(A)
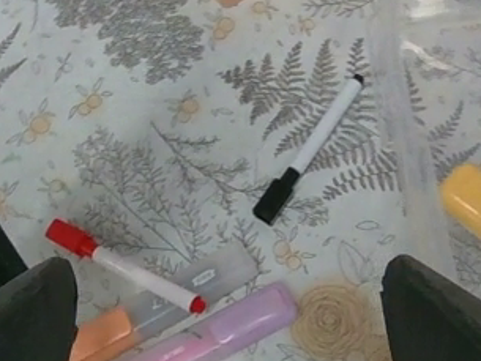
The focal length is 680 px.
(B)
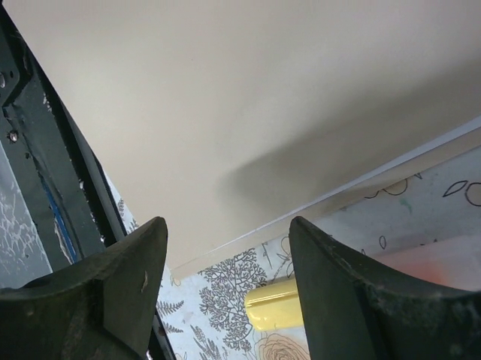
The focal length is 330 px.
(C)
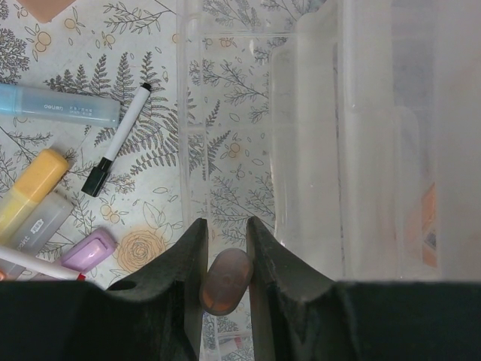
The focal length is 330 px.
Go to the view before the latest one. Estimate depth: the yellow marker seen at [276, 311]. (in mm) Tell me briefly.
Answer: I'd say 164 mm.
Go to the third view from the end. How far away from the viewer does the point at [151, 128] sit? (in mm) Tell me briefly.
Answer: Looks like 417 mm.
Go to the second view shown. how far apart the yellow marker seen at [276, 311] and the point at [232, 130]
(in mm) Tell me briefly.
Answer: Estimated: 96 mm.
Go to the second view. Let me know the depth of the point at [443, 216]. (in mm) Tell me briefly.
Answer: The camera is 128 mm from the point at [443, 216].
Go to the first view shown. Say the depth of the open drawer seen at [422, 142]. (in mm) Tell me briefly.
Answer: Roughly 396 mm from the viewpoint.
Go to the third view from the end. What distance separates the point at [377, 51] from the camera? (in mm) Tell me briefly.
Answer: Around 419 mm.
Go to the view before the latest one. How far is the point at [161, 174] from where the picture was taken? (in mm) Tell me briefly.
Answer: Roughly 213 mm from the viewpoint.
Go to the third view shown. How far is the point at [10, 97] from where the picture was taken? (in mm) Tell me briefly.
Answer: Around 242 mm.
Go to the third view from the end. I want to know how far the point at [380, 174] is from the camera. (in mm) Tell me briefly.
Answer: 392 mm from the camera.
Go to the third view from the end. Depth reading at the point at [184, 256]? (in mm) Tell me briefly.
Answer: Its depth is about 388 mm.
